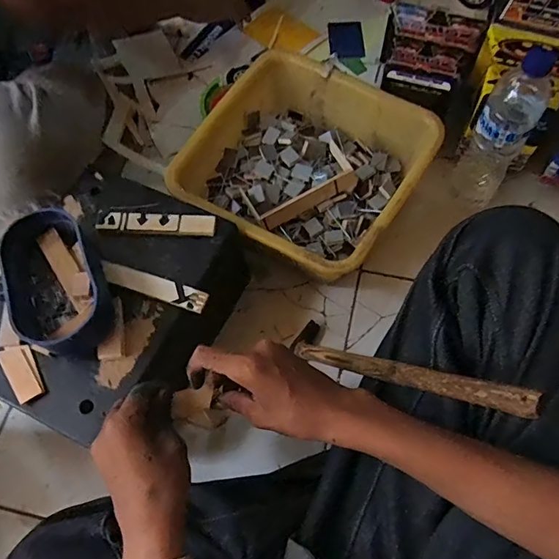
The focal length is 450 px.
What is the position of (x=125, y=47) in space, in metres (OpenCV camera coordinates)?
(-0.256, -0.384, 0.811)

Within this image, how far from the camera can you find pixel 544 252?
1.201 feet

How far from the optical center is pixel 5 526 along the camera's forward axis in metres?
0.51

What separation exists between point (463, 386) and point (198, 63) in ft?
2.38

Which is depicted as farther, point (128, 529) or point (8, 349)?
point (8, 349)

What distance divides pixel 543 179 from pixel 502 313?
1.302 ft

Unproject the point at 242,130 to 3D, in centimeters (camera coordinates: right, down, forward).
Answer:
(-5.0, -20.1, 64.6)

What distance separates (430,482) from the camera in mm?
344

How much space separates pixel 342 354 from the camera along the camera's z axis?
48.6 centimetres

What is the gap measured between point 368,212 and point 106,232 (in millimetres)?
324

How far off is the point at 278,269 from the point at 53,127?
32.0 centimetres

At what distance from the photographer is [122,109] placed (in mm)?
725

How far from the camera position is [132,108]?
0.75 meters

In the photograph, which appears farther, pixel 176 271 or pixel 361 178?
pixel 361 178

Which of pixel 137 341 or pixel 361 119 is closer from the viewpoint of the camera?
pixel 137 341

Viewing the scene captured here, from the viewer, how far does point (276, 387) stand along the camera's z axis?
377 millimetres

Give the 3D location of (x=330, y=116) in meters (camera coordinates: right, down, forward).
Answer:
(0.075, -0.233, 0.674)

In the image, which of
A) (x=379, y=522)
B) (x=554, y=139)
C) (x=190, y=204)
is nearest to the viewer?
(x=379, y=522)

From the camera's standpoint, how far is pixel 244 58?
0.82 metres

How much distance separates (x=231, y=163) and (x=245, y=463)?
1.276 ft

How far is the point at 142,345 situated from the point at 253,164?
29.4 cm

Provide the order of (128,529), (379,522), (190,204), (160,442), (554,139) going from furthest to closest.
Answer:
(554,139)
(190,204)
(379,522)
(160,442)
(128,529)

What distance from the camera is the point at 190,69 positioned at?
825mm
